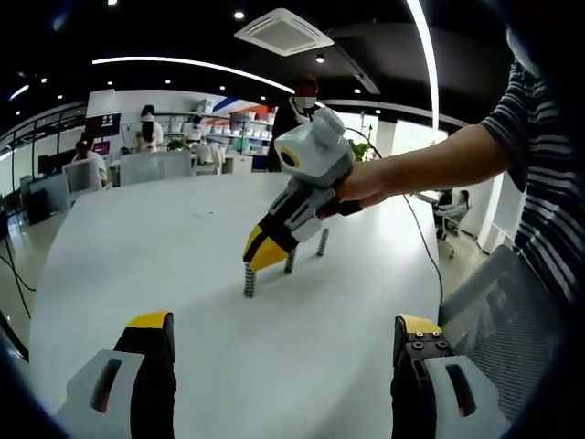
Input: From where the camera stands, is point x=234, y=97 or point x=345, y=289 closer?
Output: Point x=345, y=289
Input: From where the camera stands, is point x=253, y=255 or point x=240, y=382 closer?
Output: Point x=240, y=382
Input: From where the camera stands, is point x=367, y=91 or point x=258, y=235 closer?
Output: Point x=258, y=235
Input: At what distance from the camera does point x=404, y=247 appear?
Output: 47.4 cm
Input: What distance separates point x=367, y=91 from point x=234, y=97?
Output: 366.3 cm
